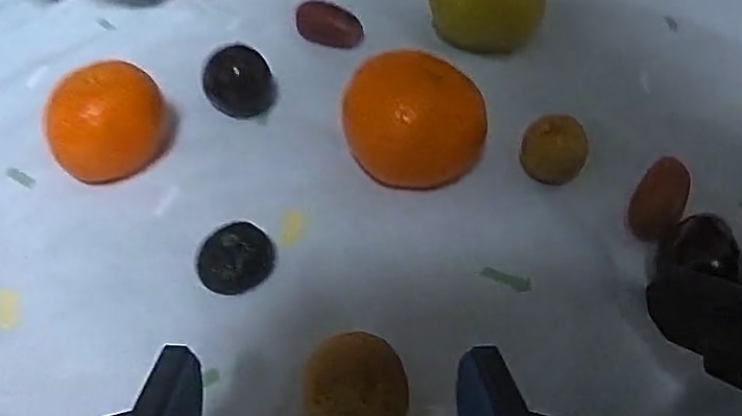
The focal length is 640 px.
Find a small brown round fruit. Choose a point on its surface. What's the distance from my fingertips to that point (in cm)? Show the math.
Where the fingertips would meet: pixel (327, 363), depth ≈ 13.1 cm
Small brown round fruit: pixel (355, 388), depth ≈ 13.6 cm
Ahead = object depth - fingertip depth = 13.6 - 13.1 = 0.5 cm
Right of the fingertips ≈ 0.6 cm
Down from the fingertips ≈ 0.7 cm
Total distance = √(ahead² + right² + down²) = √(0.5² + 0.6² + 0.7²) = 1.0 cm
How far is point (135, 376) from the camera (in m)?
0.163
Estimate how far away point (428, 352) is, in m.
0.162
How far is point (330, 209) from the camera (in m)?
0.202
